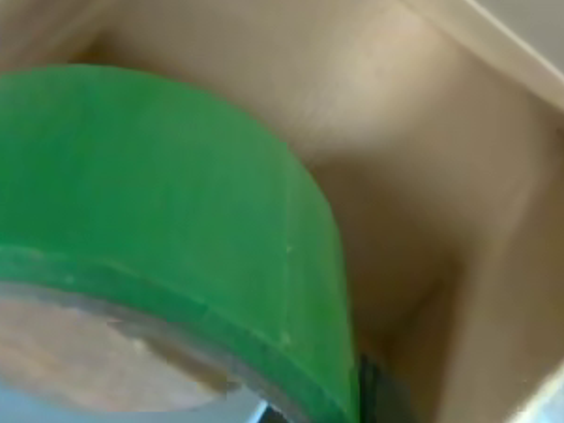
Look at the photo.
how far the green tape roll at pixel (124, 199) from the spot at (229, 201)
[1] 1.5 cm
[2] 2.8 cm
[1] 1.5 cm
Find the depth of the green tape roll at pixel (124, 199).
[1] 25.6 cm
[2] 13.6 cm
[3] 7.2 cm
[3] 7.2 cm
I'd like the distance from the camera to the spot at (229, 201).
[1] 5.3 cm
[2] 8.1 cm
[2] 8.1 cm
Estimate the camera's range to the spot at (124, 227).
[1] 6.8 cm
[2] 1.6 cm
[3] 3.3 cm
[1] 6.8 cm
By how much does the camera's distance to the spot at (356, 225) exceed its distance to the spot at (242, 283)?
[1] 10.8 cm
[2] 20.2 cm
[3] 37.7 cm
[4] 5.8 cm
[2] 20.2 cm
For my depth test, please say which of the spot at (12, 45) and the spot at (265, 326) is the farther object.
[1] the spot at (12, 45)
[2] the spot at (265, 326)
[1] the spot at (12, 45)
